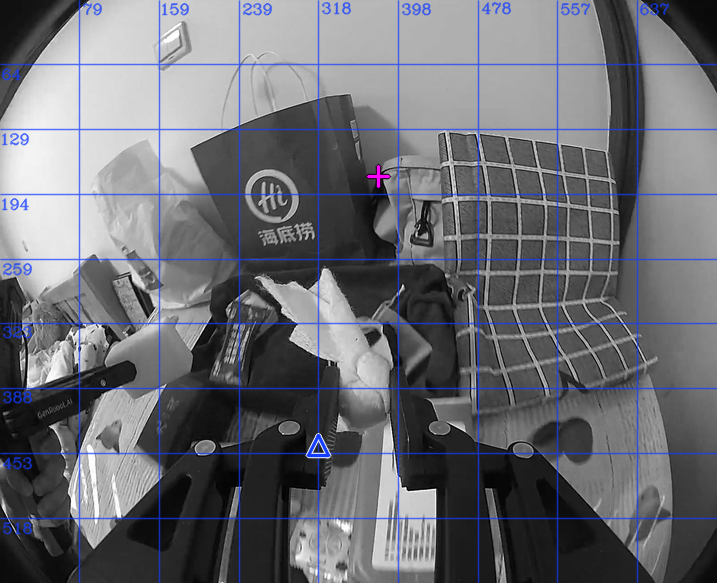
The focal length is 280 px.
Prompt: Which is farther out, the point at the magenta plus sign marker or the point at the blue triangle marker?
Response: The farther one is the point at the magenta plus sign marker.

